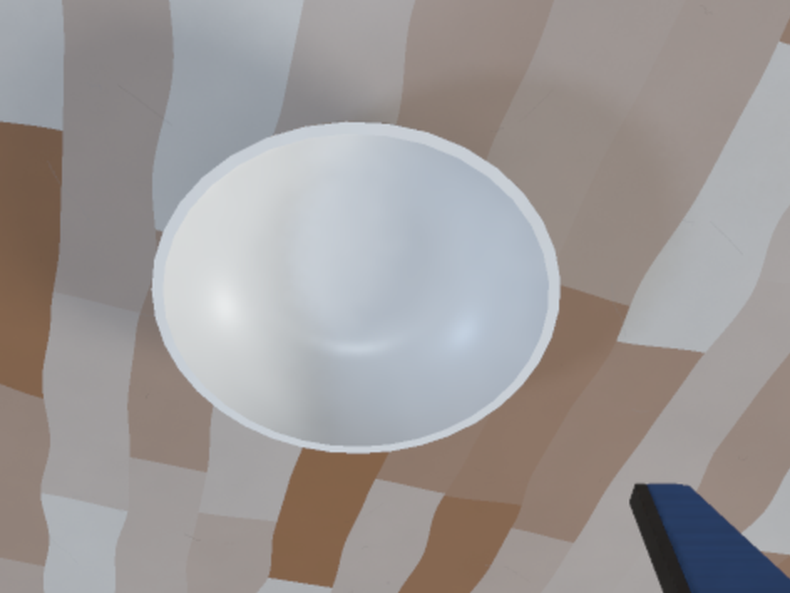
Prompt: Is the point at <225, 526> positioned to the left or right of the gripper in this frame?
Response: Left.

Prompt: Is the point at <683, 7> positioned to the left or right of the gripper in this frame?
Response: Right.

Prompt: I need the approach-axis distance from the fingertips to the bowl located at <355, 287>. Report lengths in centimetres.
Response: Approximately 11.1 cm.

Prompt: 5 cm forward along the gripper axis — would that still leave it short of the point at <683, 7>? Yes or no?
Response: Yes.

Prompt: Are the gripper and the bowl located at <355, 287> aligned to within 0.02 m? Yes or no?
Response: No.

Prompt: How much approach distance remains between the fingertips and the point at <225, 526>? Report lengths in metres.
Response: Approximately 0.116 m.

